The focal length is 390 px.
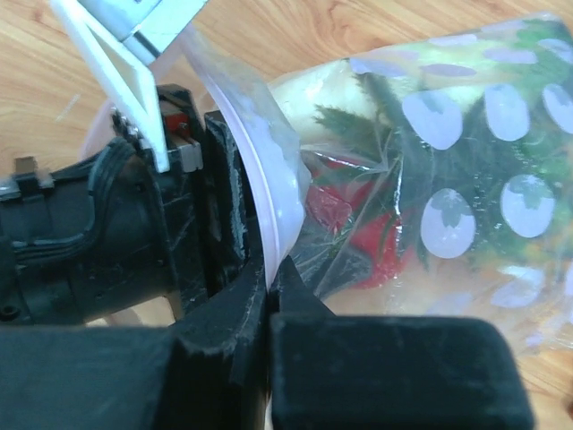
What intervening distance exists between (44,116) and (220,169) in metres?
0.190

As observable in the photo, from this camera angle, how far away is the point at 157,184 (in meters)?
0.121

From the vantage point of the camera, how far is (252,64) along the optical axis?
10.66 inches

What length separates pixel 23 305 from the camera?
118 mm

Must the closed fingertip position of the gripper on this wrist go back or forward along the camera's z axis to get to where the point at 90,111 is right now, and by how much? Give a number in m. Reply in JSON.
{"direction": "forward", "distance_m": 0.104}

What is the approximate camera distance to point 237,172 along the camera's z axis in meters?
0.124

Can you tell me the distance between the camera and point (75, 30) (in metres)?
0.111

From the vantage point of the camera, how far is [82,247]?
0.124 meters

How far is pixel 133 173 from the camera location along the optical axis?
0.439 ft

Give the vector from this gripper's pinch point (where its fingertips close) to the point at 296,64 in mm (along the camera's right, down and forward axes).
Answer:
(13, -126, 127)

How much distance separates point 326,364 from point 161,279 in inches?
4.59

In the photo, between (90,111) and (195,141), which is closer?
(195,141)

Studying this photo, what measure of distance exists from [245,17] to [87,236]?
21.4 centimetres

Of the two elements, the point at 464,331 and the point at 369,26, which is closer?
the point at 464,331

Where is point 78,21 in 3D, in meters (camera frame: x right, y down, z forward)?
(-0.059, -0.055, 0.108)

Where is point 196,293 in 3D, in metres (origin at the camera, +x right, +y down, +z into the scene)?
(-0.031, 0.027, 0.134)

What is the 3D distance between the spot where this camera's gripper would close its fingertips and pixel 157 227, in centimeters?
4.5

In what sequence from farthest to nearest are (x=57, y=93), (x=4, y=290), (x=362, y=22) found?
(x=362, y=22), (x=57, y=93), (x=4, y=290)

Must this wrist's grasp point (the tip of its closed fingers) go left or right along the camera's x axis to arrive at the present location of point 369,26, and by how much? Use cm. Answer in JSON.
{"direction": "right", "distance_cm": 6.8}

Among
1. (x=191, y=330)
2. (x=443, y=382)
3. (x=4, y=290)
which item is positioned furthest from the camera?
(x=4, y=290)

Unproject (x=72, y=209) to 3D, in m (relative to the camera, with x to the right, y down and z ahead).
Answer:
(-0.071, -0.002, 0.127)

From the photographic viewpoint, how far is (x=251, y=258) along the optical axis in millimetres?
129

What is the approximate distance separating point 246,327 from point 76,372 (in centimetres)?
5.0

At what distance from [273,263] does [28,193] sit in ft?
0.272

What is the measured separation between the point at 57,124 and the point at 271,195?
0.663ft

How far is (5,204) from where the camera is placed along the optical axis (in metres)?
0.122

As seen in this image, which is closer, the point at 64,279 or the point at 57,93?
the point at 64,279
